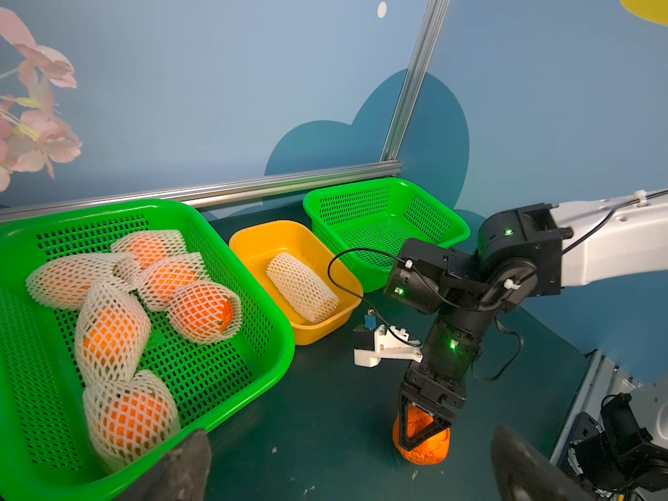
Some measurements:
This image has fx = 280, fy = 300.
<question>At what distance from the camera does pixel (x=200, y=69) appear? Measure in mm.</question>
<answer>The depth is 505 mm.</answer>
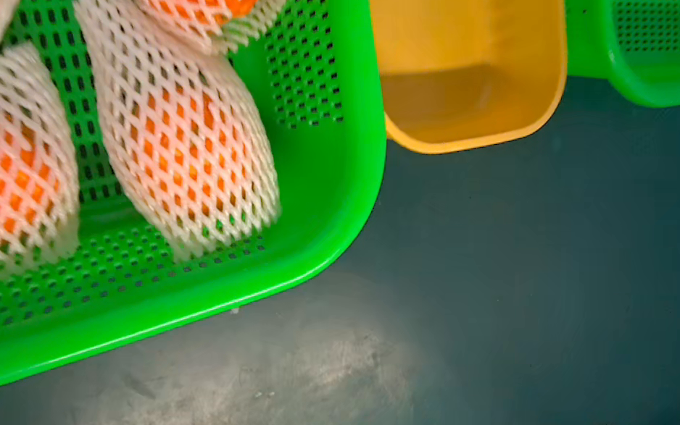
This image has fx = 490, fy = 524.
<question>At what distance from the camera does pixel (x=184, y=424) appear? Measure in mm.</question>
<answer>The depth is 331 mm.</answer>
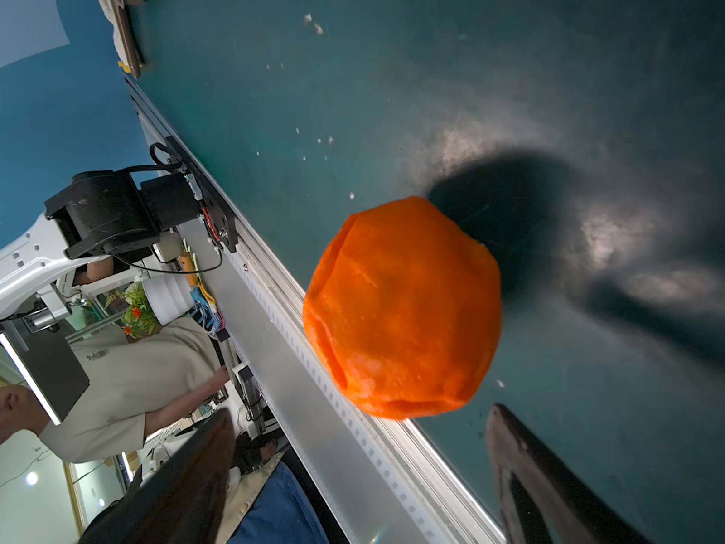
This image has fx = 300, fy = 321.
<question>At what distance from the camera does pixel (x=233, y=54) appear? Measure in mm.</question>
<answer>The depth is 213 mm.</answer>
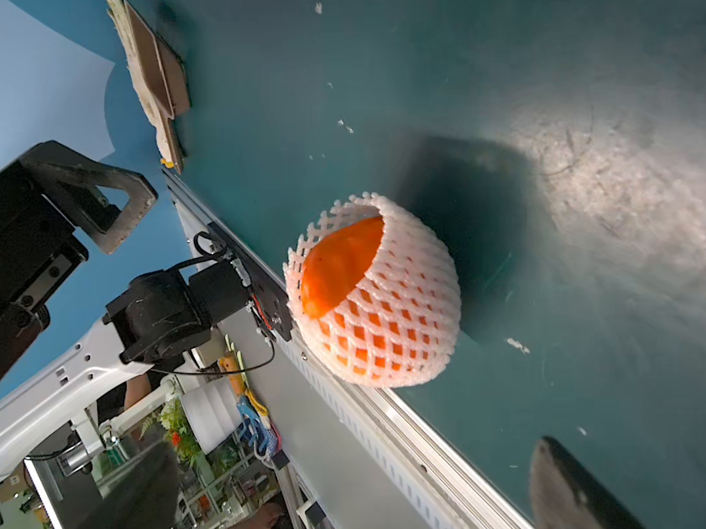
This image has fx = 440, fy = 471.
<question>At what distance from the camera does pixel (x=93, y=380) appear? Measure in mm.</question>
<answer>The depth is 469 mm.</answer>
